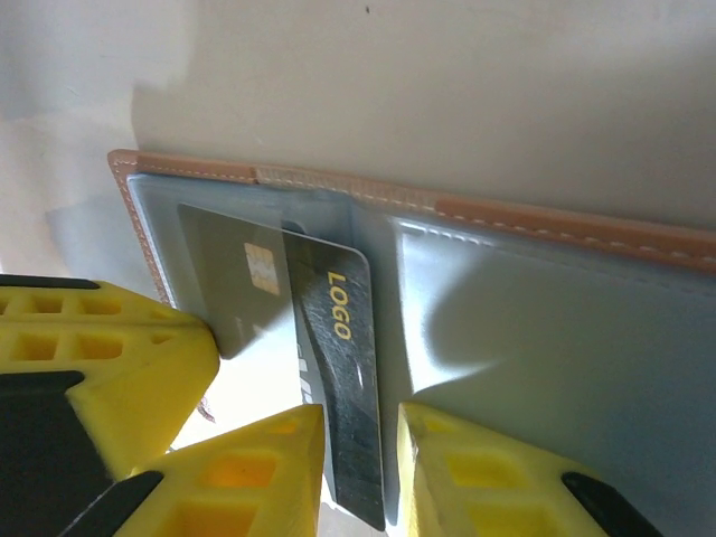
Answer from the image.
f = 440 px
1. Is the spot at pixel column 190, row 169 nearer than 8.6 inches to the camera or not?
Options: No | Yes
Yes
2. Of the two, the spot at pixel column 187, row 220 and the spot at pixel column 288, row 138, which is closest to the camera?
Options: the spot at pixel column 187, row 220 | the spot at pixel column 288, row 138
the spot at pixel column 288, row 138
3. Relative to the camera, is the spot at pixel column 501, row 442 farther off than the spot at pixel column 177, row 210?
Options: Yes | No
No
4. How far is the spot at pixel column 501, row 442 away from the spot at pixel column 190, row 169?
Options: 2.2 inches | 3.4 inches
3.4 inches
5. Is the spot at pixel column 126, row 197 more remote from the camera than the spot at pixel column 597, row 401?
Options: Yes | No
Yes
6. Tell me how far it is between the spot at pixel column 187, row 220 and the spot at pixel column 597, row 401.
Options: 1.4 inches | 3.8 inches | 2.3 inches
3.8 inches
7. Judging from the image, how far is the spot at pixel column 288, row 138 from the spot at pixel column 126, row 197?
Options: 2.8 inches | 5.4 inches
2.8 inches
